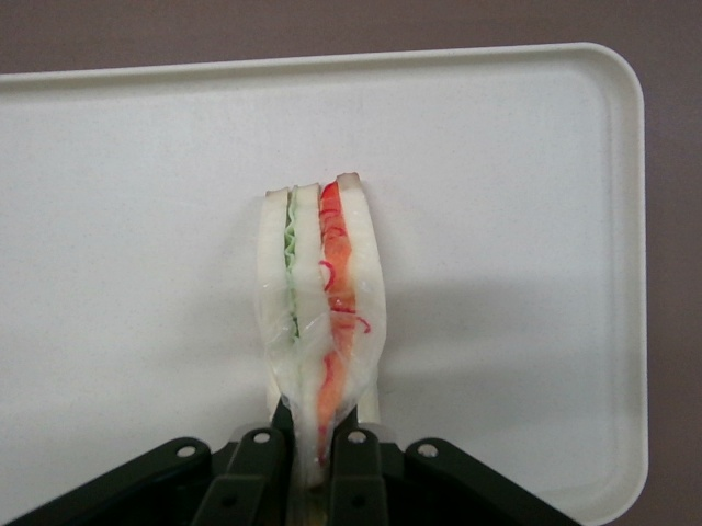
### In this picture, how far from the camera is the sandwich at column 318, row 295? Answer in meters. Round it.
~0.15 meters

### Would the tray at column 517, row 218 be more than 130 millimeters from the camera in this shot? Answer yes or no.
yes

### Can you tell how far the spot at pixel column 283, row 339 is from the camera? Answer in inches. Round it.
~6 inches

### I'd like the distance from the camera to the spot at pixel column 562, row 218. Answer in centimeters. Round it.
~23 centimeters

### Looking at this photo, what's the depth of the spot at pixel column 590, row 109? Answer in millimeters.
~228 millimeters

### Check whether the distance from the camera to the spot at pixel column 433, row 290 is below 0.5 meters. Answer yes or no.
yes

